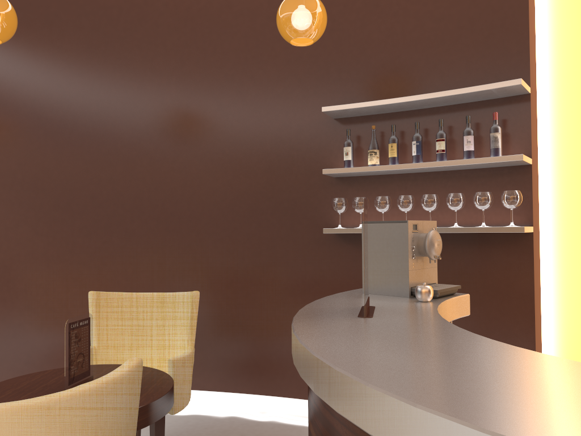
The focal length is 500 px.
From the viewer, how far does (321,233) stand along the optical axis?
3837 millimetres

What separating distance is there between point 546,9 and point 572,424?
12.8 feet

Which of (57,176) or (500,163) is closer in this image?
(500,163)

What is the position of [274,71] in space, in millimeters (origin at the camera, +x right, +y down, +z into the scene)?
(-124, -1164, 3992)

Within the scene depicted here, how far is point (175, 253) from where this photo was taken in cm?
417

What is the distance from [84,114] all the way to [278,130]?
1.71m

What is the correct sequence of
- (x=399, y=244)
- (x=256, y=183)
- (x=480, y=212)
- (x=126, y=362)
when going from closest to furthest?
(x=126, y=362)
(x=399, y=244)
(x=480, y=212)
(x=256, y=183)

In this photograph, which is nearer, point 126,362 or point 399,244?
point 126,362

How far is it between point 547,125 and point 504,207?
1033 millimetres

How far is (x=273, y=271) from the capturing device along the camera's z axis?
396cm

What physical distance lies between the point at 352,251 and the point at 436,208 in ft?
2.35

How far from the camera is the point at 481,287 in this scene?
330 cm

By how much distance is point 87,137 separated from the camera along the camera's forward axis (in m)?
4.30

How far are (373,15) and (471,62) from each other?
0.82 metres

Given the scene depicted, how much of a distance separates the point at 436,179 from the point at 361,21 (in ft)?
4.31

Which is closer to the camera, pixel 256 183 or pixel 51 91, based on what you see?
pixel 256 183

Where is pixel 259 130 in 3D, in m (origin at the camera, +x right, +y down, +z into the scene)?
(-0.25, -0.70, 4.02)

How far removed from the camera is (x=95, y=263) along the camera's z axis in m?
4.26

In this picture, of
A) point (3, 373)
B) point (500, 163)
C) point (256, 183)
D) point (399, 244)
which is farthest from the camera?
point (3, 373)

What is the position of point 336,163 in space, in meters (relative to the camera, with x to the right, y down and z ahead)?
(0.35, -0.41, 3.80)

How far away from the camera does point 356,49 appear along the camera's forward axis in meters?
3.75

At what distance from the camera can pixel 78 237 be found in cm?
428

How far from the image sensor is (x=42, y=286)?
429 cm
